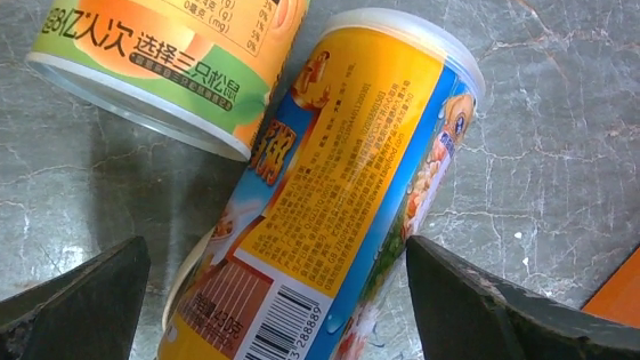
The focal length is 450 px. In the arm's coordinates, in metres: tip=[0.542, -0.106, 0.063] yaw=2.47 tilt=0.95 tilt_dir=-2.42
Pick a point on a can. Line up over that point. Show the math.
Can: at (172, 23)
Where the gripper would land: (274, 245)
Gap right in the picture ~ -0.033 m
Gap up in the picture ~ 0.059 m
Picture right, in the arm's axes = (cos(yaw), sin(yaw)) = (cos(2.47), sin(2.47)) = (-0.783, 0.622)
Picture up, in the arm's axes = (-sin(yaw), cos(yaw)) = (-0.622, -0.783)
Move = gap right * picture right + gap up * picture up = -0.033 * (-0.783, 0.622) + 0.059 * (-0.622, -0.783) = (-0.011, -0.067) m
Goal = tip + move = (0.542, -0.106) + (-0.011, -0.067) = (0.531, -0.173) m
Length of the move = sqrt((-0.011)**2 + (-0.067)**2) = 0.068 m
Lined up already (within 0.02 m)? 0.068 >= 0.02, so no
